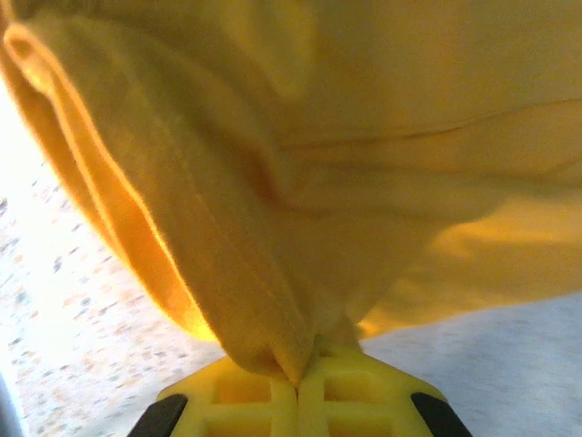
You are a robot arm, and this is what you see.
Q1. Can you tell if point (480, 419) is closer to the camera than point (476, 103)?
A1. no

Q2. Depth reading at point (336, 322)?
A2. 15.6 centimeters

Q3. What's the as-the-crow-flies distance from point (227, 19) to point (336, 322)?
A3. 12.9 centimeters

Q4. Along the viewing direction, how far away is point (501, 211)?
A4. 17.9 centimeters

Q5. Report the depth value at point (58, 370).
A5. 13.3 centimeters

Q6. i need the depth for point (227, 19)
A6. 13.0 centimeters

